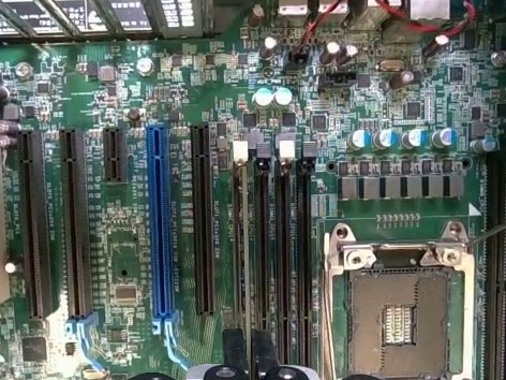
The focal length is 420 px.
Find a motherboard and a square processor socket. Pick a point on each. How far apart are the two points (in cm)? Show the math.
Motherboard: at (128, 272), depth ≈ 20.7 cm
Square processor socket: at (395, 325), depth ≈ 20.8 cm
Difference in the image plane ≈ 13.5 cm
Depth difference = 20.8 - 20.7 = 0.1 cm
Total distance = sqrt(difference in the image plane^2 + depth difference^2) = sqrt(13.5^2 + 0.1^2) = 13.5 cm
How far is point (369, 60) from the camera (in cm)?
20.0
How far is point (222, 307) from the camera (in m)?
0.207
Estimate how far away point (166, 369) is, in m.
0.210
